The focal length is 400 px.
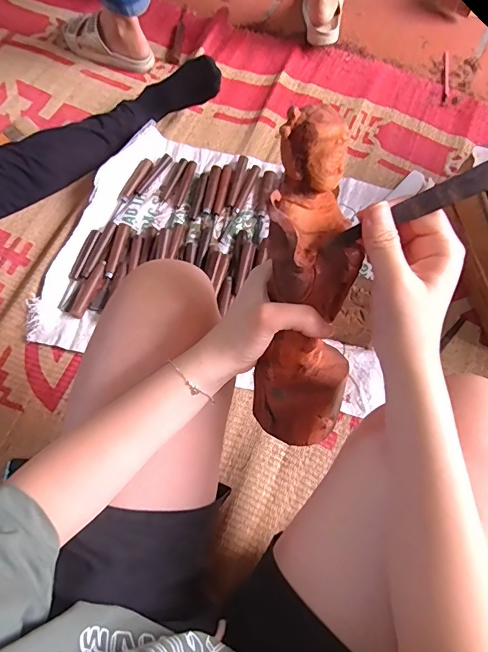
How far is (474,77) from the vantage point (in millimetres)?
932

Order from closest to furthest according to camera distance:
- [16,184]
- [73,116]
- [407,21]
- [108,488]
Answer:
[108,488] < [16,184] < [73,116] < [407,21]

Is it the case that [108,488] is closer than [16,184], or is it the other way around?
[108,488]

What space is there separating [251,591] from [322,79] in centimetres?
100.1

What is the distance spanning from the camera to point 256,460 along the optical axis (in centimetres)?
64.2

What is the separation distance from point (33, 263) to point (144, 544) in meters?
0.585

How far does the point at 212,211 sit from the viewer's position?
80.2 cm

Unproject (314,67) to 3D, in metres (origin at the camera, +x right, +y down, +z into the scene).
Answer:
(0.165, -0.605, 0.946)

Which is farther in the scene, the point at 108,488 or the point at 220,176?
the point at 220,176

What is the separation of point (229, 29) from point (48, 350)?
0.856 meters

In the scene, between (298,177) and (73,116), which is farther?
(73,116)

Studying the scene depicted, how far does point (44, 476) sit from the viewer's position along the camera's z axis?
314 mm

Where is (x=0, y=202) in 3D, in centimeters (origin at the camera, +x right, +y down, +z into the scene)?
(-45.3, -23.0, 75.7)

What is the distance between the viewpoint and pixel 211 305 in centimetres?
38.5

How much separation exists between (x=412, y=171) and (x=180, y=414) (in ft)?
2.463

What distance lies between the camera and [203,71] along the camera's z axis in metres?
0.781

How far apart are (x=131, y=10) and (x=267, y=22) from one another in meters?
0.389

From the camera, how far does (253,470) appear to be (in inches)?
24.98

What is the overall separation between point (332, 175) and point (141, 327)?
20.7cm

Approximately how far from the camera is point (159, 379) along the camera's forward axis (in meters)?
0.326

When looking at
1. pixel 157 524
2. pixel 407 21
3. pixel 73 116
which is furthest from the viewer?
pixel 407 21

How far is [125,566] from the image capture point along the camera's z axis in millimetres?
373

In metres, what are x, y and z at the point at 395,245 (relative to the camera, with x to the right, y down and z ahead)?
(0.094, -0.050, 0.248)
